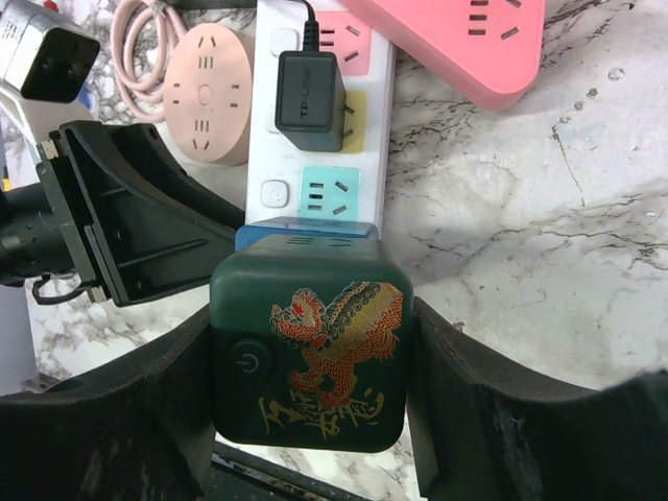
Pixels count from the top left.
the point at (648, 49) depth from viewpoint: 18.4 cm
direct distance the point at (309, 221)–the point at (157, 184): 11.8 cm
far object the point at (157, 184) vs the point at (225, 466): the point at (225, 466)
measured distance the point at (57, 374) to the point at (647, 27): 72.7 cm
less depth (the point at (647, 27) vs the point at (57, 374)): the point at (647, 27)
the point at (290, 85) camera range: 17.8 cm
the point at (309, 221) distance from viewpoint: 20.5 cm
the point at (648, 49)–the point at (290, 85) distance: 16.4 cm
